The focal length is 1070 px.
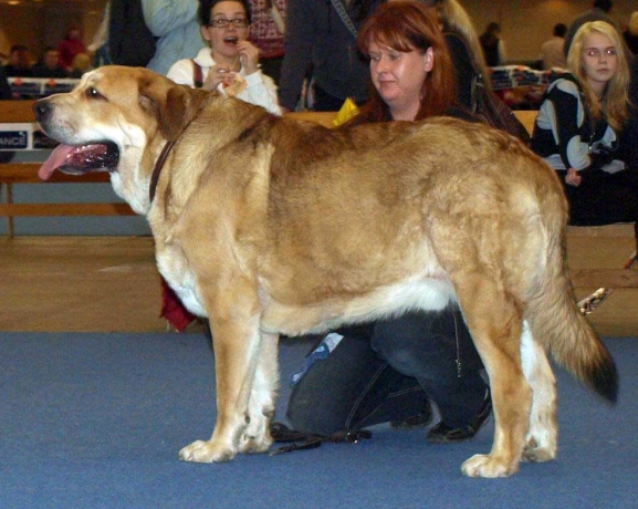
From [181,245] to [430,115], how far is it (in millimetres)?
1166

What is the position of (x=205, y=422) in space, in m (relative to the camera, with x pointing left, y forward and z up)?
(0.49, 4.62, -0.72)

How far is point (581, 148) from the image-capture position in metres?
6.67

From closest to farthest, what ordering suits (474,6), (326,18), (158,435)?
(158,435)
(326,18)
(474,6)

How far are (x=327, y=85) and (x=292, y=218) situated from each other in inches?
111

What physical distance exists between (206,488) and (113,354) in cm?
281

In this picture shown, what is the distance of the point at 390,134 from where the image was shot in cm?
397

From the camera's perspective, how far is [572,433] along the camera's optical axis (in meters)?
4.46

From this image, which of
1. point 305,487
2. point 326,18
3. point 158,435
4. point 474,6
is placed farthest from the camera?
point 474,6

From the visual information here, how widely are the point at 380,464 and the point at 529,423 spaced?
569 millimetres

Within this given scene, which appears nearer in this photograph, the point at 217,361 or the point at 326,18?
the point at 217,361

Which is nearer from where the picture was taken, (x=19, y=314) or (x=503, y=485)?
(x=503, y=485)

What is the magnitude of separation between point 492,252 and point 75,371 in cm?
294

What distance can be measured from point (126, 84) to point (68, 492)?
1.53m

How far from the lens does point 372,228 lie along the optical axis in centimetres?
387

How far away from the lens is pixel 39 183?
12980mm

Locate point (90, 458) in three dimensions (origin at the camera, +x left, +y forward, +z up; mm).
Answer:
(852, 3982, -759)

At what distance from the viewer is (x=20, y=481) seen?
12.0 feet

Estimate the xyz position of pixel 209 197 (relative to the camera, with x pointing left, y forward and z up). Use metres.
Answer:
(0.40, 3.93, 0.21)

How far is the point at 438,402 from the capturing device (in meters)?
4.32

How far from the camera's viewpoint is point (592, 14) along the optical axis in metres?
7.21

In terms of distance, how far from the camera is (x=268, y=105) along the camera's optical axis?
6104 mm

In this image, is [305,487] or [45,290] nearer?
[305,487]
